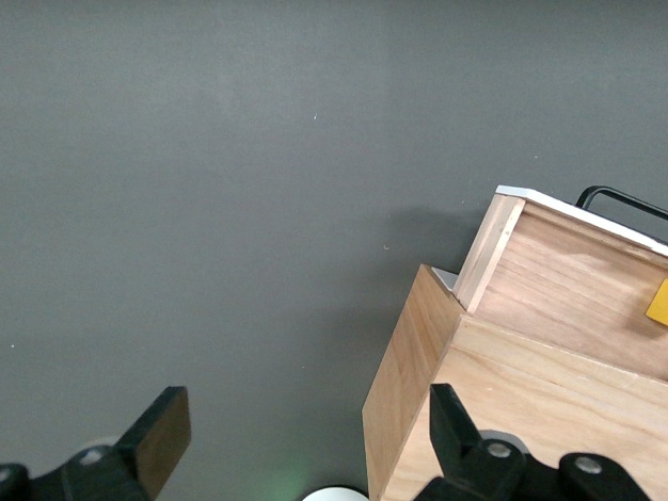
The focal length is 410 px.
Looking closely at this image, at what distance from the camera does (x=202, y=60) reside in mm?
544

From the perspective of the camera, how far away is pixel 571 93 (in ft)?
1.782

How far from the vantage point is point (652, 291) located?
1.437 feet

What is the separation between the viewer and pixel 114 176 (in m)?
0.581

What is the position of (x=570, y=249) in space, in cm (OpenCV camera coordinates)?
(24.8, -0.1, 43.0)

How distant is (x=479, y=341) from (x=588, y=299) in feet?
0.483

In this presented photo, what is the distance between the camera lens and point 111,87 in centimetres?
55.4

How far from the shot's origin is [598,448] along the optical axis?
42.1cm

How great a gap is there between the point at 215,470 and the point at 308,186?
0.504 metres

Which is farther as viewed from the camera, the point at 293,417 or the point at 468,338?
the point at 293,417

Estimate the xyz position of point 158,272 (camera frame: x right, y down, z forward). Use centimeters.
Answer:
(-26.0, 3.2, 61.2)

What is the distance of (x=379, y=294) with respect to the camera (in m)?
0.613

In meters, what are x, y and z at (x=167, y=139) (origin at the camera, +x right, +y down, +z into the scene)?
(-0.229, -0.153, 0.568)

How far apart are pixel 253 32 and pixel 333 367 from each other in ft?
1.597

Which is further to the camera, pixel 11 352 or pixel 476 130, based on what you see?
pixel 11 352

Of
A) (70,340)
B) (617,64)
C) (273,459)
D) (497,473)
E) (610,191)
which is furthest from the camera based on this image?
(273,459)

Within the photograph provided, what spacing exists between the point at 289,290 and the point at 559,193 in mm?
408

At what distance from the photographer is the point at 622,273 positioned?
435 mm

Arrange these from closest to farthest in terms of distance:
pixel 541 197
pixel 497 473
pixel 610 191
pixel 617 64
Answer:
pixel 497 473 → pixel 541 197 → pixel 610 191 → pixel 617 64

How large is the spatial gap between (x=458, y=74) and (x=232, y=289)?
43.4cm

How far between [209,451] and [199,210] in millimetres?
403

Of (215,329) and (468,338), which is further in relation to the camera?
(215,329)

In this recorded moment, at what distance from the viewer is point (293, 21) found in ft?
1.744
